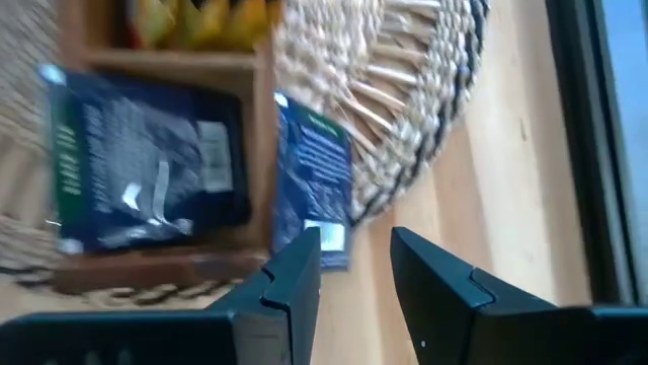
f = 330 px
Question: right or left: where does the dark tea sachet at (142, 161) have to go to get to the blue sachet at (311, 166)?
1: left
2: right
Answer: 2

Question: Does forward motion of 0.023 meters put the gripper's fingertips on the near side of the point level with the blue sachet at (311, 166)?
1: Yes
2: No
Answer: 1

